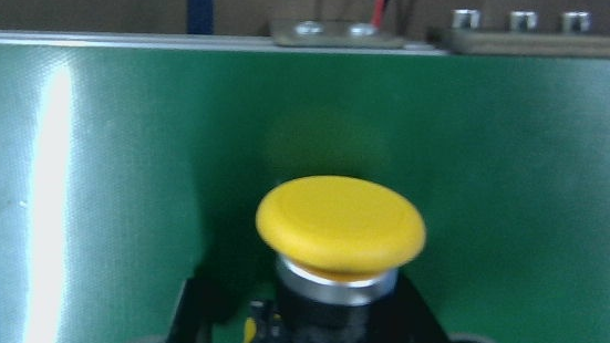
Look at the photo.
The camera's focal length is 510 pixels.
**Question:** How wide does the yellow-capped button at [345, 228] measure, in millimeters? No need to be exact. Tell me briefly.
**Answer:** About 39 mm.

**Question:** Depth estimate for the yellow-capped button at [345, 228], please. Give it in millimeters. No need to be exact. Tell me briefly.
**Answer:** I'd say 116 mm.

